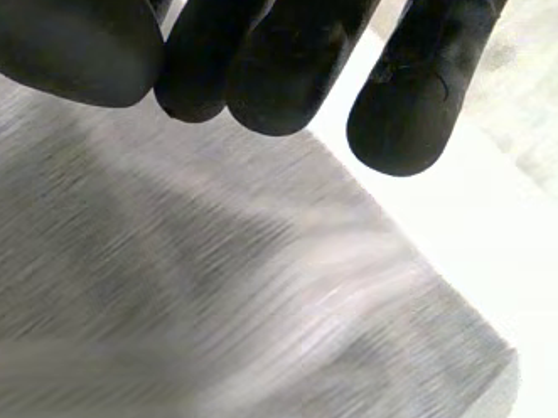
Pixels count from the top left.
depth of the spot at pixel x=494, y=139: 72.0 cm.
depth of the spot at pixel x=553, y=26: 67.5 cm.
depth of the spot at pixel x=504, y=73: 70.2 cm.
depth of the spot at pixel x=508, y=186: 63.9 cm.
depth of the spot at pixel x=535, y=214: 63.3 cm.
